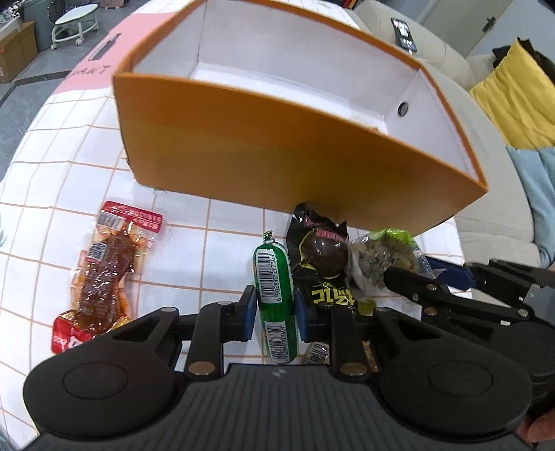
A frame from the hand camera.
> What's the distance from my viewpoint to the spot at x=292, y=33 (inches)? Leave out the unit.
9.7
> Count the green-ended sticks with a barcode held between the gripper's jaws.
One
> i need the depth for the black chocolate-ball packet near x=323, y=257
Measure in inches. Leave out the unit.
7.2
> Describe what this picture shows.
A black gripper is reaching for small snack packets on a white tiled-pattern surface, next to an open box with orange-brown sides and a white interior.
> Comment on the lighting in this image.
The scene is brightly and evenly lit.
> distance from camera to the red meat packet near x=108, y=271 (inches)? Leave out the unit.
6.1
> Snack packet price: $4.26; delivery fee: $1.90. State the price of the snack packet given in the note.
The snack packet costs $4.26.
